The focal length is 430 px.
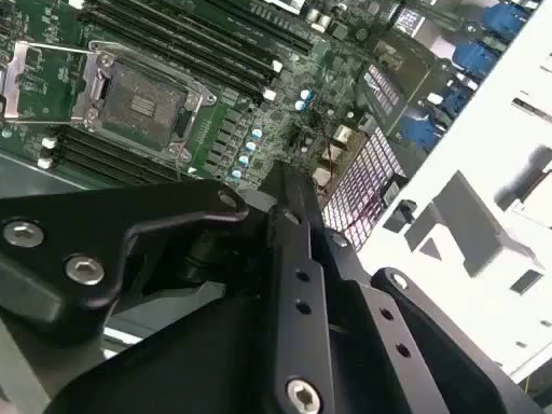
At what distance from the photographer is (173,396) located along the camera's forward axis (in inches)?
2.41

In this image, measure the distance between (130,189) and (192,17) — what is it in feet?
0.824

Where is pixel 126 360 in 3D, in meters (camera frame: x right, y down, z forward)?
(-0.023, 0.023, 0.064)

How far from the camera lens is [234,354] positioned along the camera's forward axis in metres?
0.074

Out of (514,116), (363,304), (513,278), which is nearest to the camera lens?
(363,304)

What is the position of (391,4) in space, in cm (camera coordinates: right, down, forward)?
(8.1, -14.2, 30.3)

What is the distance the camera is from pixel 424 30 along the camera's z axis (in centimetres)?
31.5

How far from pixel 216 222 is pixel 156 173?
28.6 centimetres

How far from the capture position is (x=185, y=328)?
0.075 metres

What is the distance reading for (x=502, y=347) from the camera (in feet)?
1.692

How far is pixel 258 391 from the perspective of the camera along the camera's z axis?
0.205 ft

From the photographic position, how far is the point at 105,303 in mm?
67

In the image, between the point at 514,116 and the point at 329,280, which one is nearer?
the point at 329,280

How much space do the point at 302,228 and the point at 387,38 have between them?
0.229 m

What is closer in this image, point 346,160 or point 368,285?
point 368,285

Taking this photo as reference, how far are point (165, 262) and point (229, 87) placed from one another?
0.256 m

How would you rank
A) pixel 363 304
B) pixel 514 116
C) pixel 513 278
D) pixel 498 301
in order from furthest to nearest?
pixel 498 301
pixel 514 116
pixel 513 278
pixel 363 304

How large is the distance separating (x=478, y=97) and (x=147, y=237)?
0.516 feet

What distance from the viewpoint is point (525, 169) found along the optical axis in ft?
1.261

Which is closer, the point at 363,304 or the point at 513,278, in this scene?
the point at 363,304

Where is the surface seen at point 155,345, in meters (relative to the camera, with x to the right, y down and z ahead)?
(-0.020, 0.023, 0.069)

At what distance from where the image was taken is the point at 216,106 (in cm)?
34.2

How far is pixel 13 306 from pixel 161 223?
3.3cm
